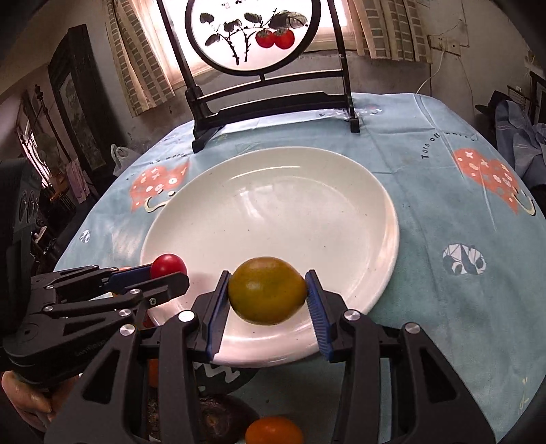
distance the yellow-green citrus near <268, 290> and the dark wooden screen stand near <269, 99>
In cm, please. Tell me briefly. Approximately 42.6 centimeters.
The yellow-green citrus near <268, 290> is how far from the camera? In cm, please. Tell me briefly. Somewhere near 9.5 centimeters.
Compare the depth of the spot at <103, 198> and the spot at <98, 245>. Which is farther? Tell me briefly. The spot at <103, 198> is further away.
